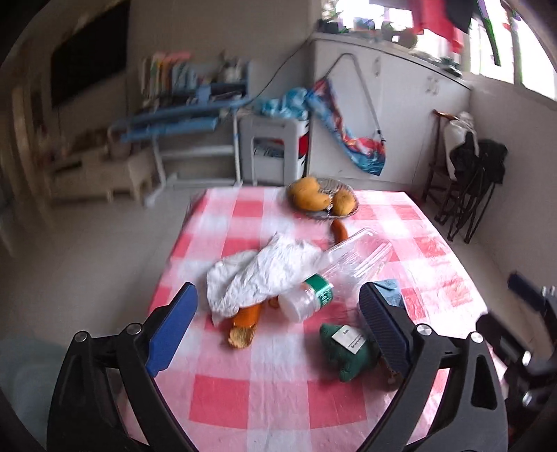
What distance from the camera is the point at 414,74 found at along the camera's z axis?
34.44 inches

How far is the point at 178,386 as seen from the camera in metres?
0.157

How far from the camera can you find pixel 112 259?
0.846 meters

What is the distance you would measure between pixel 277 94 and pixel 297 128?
0.398 m

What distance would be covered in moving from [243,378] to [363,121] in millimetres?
1333

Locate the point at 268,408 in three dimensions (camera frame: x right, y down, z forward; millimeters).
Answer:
(-8, 174, 150)

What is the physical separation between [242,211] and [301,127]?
2.904ft

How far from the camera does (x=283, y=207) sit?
424 millimetres

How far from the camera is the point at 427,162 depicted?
122.5 centimetres

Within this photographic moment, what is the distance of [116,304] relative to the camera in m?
0.652

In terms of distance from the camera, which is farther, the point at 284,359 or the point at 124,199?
the point at 124,199

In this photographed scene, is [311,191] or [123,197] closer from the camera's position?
[311,191]

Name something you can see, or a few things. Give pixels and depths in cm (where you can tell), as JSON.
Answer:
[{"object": "crumpled white paper", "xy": [265, 275], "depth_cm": 24.5}, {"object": "green wrapper", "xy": [348, 348], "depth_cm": 18.0}, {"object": "red-and-white checked table", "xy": [265, 393], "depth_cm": 16.3}, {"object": "green label", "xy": [320, 286], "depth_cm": 22.1}, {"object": "clear plastic box", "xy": [359, 254]}]

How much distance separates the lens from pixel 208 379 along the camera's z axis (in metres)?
0.170

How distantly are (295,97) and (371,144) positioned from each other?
536mm

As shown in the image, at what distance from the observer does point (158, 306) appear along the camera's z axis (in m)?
0.234

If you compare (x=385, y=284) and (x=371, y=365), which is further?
(x=385, y=284)

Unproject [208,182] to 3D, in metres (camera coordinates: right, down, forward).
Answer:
(-0.485, -0.305, 1.439)
